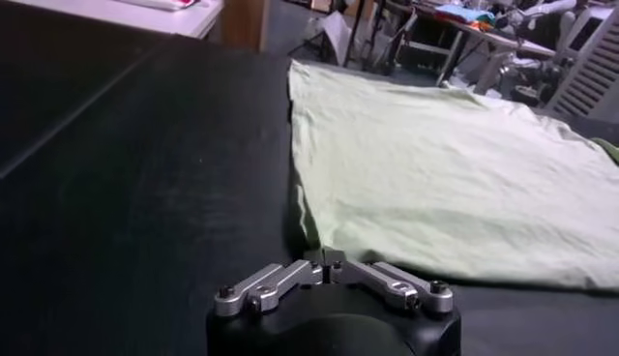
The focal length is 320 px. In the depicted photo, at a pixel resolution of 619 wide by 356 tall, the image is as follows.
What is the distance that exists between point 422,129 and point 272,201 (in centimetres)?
29.2

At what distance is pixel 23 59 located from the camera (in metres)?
0.383

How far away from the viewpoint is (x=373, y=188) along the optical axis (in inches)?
12.71

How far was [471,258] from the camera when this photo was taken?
269 mm

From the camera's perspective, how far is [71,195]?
231 mm

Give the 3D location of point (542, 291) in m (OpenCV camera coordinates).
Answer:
(0.194, 0.094, 0.264)

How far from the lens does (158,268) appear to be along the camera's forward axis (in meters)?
0.200

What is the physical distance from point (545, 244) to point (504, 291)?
0.086 metres

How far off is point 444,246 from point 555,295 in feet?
0.319

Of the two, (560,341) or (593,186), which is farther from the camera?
(593,186)

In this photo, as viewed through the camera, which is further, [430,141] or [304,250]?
[430,141]

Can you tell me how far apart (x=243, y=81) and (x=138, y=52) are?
0.540 ft

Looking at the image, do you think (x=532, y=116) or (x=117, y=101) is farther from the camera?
(x=532, y=116)

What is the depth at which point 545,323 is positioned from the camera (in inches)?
9.38

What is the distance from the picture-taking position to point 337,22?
315.0 centimetres

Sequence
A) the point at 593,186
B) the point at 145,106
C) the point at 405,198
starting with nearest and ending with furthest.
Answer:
the point at 405,198 < the point at 145,106 < the point at 593,186

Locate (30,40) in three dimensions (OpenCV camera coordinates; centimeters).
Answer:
(-37.9, -18.8, 42.8)

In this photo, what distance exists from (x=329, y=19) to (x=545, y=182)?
10.014 ft

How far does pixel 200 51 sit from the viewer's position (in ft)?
1.742

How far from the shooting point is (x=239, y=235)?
0.236 metres

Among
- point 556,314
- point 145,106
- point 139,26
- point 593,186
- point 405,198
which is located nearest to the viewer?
point 556,314

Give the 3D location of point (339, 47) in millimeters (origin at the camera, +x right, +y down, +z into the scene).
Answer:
(298, -1306, 3166)
